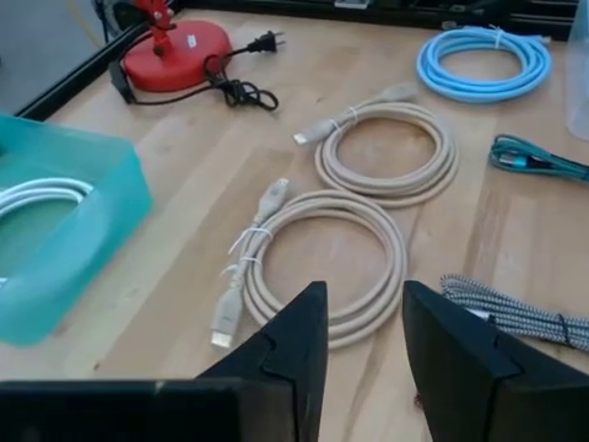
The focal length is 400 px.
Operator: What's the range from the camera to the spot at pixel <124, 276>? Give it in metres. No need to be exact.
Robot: about 0.36 m
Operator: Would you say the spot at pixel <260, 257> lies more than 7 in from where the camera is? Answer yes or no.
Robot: yes
